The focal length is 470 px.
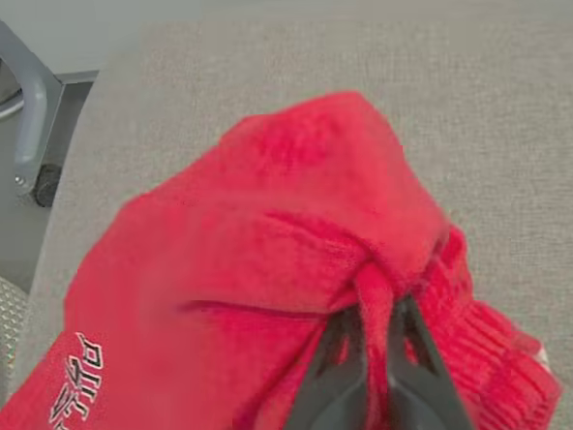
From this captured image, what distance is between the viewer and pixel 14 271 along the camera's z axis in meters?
0.80

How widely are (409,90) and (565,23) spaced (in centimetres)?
11.8

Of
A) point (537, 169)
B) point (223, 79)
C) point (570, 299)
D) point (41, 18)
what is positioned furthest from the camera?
point (41, 18)

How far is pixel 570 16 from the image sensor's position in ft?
0.98

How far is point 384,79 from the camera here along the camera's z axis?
0.31 meters

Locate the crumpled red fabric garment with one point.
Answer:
[222,284]

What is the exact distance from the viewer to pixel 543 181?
0.784ft

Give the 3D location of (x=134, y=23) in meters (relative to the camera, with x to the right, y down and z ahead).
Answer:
(-0.200, -0.255, 0.719)

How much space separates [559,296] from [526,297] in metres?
0.02

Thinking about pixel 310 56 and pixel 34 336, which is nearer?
pixel 34 336

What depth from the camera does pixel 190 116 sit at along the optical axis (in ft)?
1.11

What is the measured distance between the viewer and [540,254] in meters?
0.22

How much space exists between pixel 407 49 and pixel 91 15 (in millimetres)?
540

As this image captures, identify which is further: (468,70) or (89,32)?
(89,32)

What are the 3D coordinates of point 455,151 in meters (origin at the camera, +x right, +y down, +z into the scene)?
(0.095, -0.037, 0.263)

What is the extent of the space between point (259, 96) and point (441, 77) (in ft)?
0.39

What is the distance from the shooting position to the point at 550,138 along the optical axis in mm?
252

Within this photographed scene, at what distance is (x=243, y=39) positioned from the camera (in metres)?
0.37
